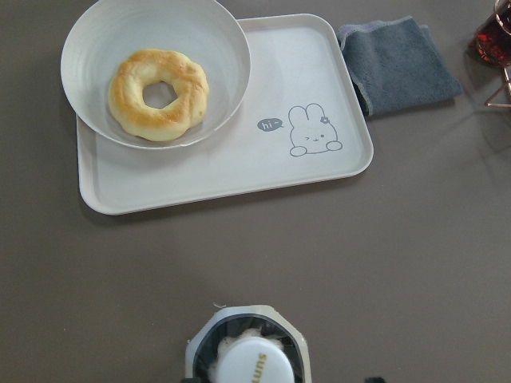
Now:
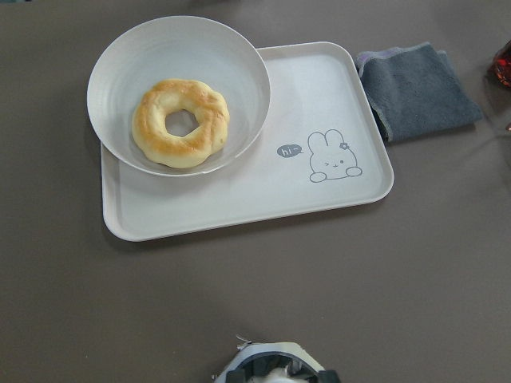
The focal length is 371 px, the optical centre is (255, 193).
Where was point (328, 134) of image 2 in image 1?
[309, 108]
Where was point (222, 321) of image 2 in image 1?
[201, 294]
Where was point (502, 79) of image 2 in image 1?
[483, 54]
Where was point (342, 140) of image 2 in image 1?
[323, 115]
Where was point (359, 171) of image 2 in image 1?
[340, 145]
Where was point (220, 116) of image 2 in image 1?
[199, 87]
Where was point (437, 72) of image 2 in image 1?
[419, 46]
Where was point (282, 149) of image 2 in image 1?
[262, 123]
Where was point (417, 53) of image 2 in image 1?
[399, 26]
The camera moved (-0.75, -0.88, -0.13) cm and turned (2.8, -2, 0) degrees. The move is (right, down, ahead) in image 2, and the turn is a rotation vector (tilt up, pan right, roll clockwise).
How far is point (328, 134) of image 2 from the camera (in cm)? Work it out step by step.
Match in image 1: (309, 108)
Lens distortion: small
With the camera's turn undone = (309, 108) rotated by (-2.8, 2, 0) degrees = (322, 126)
Disparity in y = 126 - 134 = -8 px, too small to triangulate
Estimated depth: about 42.8 cm
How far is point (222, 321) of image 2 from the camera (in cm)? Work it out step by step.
Match in image 1: (201, 294)
Lens distortion: small
With the camera's turn undone = (201, 294) rotated by (-2.8, 2, 0) degrees = (213, 313)
Disparity in x = 213 - 222 = -9 px, too small to triangulate
Estimated depth: about 34.6 cm
